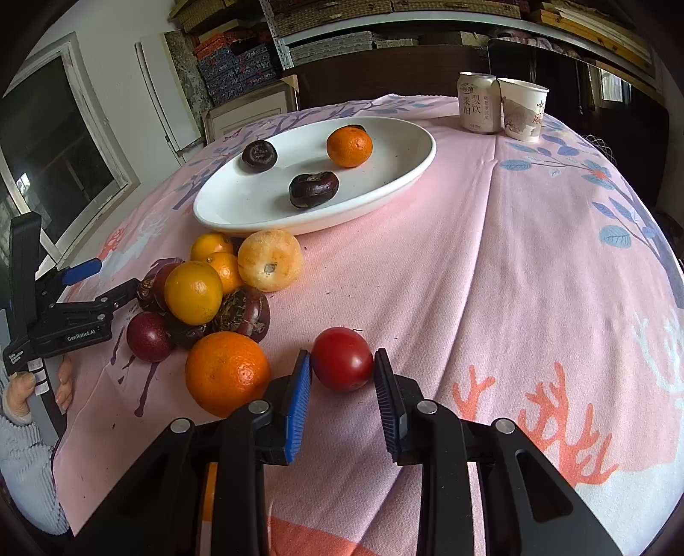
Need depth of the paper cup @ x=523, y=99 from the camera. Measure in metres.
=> 0.20
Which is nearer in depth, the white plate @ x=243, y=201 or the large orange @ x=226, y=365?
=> large orange
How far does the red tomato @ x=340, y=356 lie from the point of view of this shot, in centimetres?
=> 11
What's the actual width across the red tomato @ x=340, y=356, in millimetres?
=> 26
